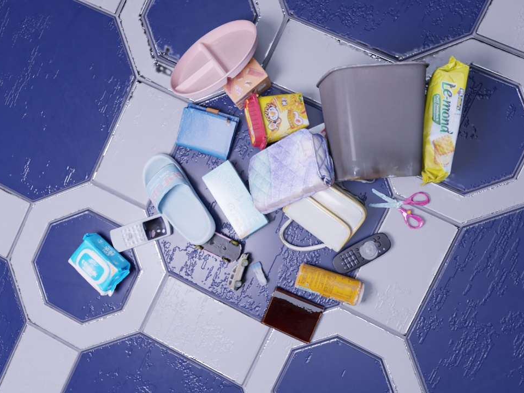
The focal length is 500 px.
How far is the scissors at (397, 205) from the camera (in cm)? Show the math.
Edges: (371, 189), (429, 202)
True size parallel to the image plane ≈ 13.1 cm
Size in the image = √((429 − 371)² + (202 − 189)²) = 59 px
Distance from the camera = focal length × true size / size in the image = 500 × 13.1 / 59 = 111.0 cm
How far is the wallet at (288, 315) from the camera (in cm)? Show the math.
Edges: (268, 304), (316, 326)
True size parallel to the image plane ≈ 12.1 cm
Size in the image = √((316 − 268)² + (326 − 304)²) = 53 px
Distance from the camera = focal length × true size / size in the image = 500 × 12.1 / 53 = 114.2 cm
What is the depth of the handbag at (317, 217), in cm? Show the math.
Edges: (282, 209), (366, 209)
True size parallel to the image plane ≈ 18.7 cm
Size in the image = 366 − 282 = 84 px
Distance from the camera = focal length × true size / size in the image = 500 × 18.7 / 84 = 111.3 cm
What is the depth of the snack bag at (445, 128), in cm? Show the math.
Edges: (452, 56), (430, 182)
True size parallel to the image plane ≈ 26.5 cm
Size in the image = √((452 − 430)² + (182 − 56)²) = 128 px
Distance from the camera = focal length × true size / size in the image = 500 × 26.5 / 128 = 103.5 cm
